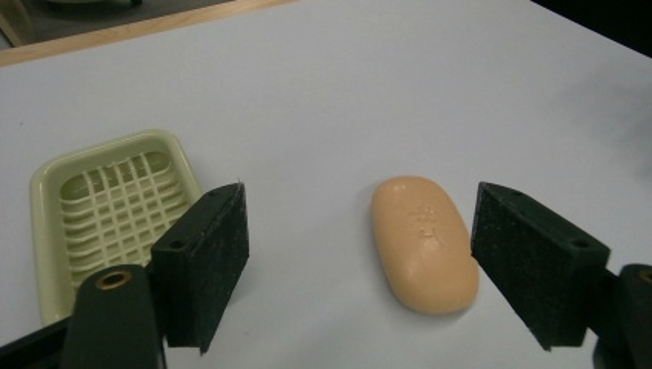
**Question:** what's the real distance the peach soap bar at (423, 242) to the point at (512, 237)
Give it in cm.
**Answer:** That's roughly 11.1 cm.

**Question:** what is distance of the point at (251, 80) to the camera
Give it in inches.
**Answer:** Close to 12.3 in.

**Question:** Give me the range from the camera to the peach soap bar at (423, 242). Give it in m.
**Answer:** The depth is 0.191 m.

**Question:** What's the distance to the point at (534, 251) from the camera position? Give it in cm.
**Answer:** The depth is 7.4 cm.

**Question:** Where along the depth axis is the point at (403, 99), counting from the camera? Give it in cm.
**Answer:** Maybe 31.0 cm.

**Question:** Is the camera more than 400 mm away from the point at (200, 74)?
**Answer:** No.

